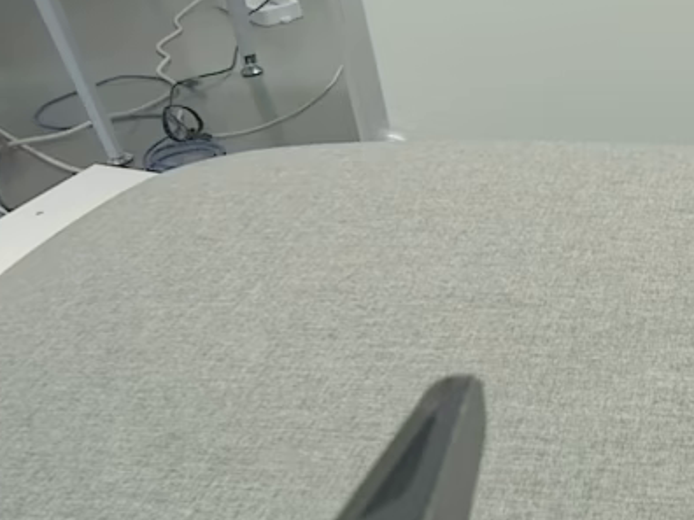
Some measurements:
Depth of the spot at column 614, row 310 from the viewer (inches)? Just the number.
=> 10.6
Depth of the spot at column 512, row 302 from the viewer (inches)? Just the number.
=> 11.4
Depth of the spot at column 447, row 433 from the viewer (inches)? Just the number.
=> 3.7
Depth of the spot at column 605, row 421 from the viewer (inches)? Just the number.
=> 9.0
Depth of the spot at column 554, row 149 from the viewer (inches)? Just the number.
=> 16.3
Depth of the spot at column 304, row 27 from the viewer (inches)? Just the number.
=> 76.6
